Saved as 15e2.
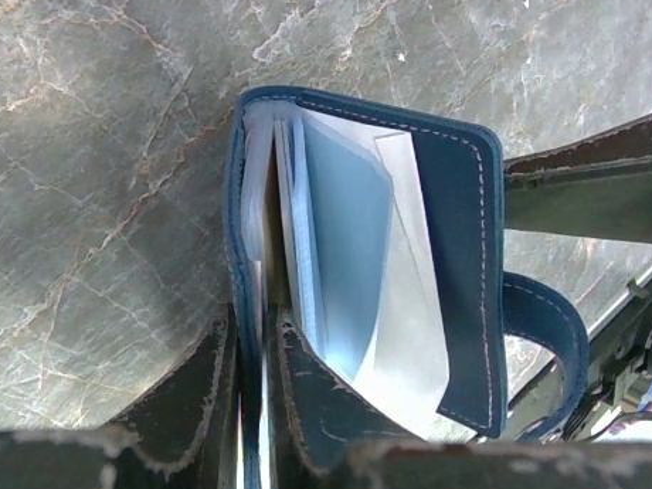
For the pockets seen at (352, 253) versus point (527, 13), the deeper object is point (527, 13).
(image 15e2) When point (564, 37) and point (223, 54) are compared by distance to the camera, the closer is point (223, 54).
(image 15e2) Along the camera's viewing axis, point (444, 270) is 151 millimeters out.
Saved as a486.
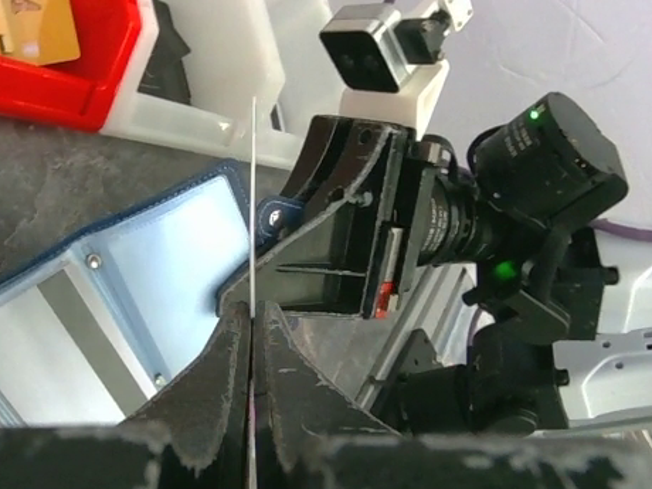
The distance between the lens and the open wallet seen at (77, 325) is 256 millimeters.
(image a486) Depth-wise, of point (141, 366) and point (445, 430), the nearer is point (141, 366).
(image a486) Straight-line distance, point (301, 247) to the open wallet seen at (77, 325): 111 millimeters.
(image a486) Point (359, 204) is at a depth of 314 millimeters.
